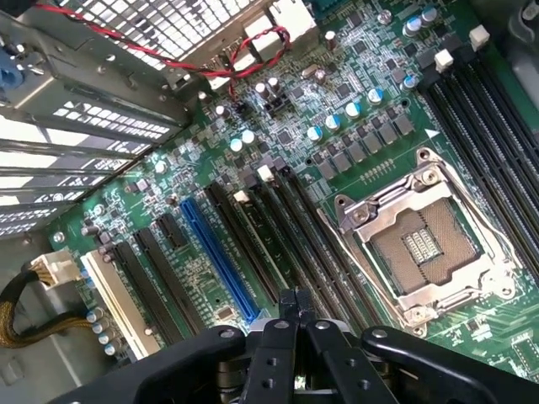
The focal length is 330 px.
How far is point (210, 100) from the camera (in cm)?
21.5
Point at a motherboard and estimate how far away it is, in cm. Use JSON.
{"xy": [356, 178], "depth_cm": 20.5}
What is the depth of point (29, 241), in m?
0.245
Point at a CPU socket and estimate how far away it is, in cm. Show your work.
Location: (434, 252)
Edge pixels: (394, 183), (462, 304)
Apparent size = √((462 − 394)² + (304 − 183)²) = 139 px
Physical size ≈ 8.2 cm
Distance = focal length × physical size / apparent size = 330 × 8.2 / 139 = 19.5 cm
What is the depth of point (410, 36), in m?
0.193
